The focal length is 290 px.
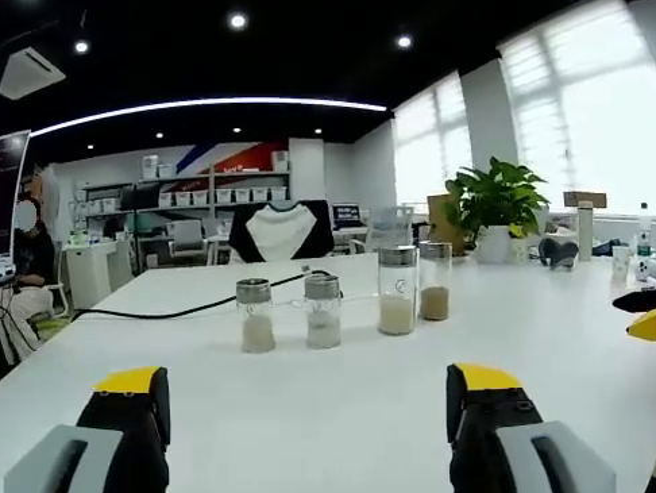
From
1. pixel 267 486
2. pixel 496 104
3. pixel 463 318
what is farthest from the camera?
pixel 496 104

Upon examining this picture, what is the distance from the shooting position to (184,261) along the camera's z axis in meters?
4.450

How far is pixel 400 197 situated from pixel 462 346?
415.0cm

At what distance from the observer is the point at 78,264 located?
7.297 feet

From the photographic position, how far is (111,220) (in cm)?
408.9

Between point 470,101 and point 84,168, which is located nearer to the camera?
point 470,101

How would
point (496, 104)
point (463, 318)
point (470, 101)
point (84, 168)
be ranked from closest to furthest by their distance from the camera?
point (463, 318) < point (496, 104) < point (470, 101) < point (84, 168)

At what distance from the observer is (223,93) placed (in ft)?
11.676

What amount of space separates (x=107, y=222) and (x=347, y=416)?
18.529ft

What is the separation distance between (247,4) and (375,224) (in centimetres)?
246.4

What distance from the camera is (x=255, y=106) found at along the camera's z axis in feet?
13.729

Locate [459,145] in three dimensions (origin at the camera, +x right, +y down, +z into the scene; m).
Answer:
(1.547, -1.167, 2.907)

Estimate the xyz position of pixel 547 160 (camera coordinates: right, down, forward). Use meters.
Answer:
(1.931, -0.740, 1.843)

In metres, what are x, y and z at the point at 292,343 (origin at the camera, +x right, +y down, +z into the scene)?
(-0.047, 0.131, 0.365)

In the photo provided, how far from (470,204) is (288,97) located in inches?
130.54

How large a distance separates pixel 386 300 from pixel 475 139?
2.958 metres

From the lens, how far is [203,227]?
4.392m

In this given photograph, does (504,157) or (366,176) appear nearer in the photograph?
(504,157)

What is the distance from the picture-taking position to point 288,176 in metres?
5.040

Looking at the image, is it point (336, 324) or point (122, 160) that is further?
point (122, 160)

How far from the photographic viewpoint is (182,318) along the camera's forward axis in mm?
451

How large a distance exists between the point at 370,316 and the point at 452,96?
3.384m

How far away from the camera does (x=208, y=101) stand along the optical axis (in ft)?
10.526
